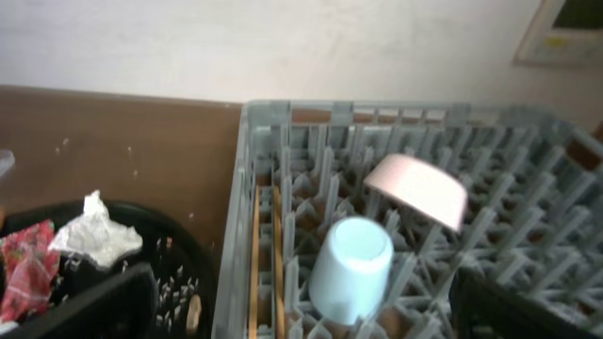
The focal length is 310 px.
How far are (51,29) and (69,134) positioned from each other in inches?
8.66

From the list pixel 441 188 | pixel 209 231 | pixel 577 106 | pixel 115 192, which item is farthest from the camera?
pixel 577 106

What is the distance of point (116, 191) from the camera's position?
0.451 metres

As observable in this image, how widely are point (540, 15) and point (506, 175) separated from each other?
337mm

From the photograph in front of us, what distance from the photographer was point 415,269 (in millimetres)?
356

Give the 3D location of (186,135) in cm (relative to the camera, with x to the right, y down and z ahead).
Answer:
(-21.0, -6.2, 56.8)

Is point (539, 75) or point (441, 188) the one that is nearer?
point (441, 188)

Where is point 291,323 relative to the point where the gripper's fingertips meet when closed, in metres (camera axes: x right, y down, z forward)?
(-0.007, 0.119, 0.207)

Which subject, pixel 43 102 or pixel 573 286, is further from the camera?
pixel 43 102

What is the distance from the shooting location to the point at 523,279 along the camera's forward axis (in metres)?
0.346

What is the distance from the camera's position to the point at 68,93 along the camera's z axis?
0.662 meters

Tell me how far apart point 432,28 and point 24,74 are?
0.840 meters

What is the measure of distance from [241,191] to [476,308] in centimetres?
27.0

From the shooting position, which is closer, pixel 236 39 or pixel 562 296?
pixel 562 296

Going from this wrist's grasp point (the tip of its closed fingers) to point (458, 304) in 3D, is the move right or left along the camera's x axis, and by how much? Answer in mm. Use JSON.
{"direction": "right", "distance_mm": 47}

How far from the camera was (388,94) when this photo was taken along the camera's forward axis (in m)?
0.633

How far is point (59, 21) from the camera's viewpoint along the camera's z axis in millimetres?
577

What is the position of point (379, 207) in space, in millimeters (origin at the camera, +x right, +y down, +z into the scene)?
(104, 51, 395)

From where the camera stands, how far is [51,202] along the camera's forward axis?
428 millimetres

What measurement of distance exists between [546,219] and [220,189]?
1.549 ft

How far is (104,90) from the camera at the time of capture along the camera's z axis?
666 mm

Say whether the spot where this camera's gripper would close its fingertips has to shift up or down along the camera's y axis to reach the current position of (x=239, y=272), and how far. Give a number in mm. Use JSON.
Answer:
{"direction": "down", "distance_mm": 63}

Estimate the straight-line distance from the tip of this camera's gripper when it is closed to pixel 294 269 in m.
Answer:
0.183

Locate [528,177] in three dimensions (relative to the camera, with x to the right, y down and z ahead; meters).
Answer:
(0.372, 0.015, 0.491)

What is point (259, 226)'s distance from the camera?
1.281ft

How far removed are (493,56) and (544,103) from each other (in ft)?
0.545

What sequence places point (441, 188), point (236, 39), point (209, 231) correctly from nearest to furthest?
point (441, 188) → point (209, 231) → point (236, 39)
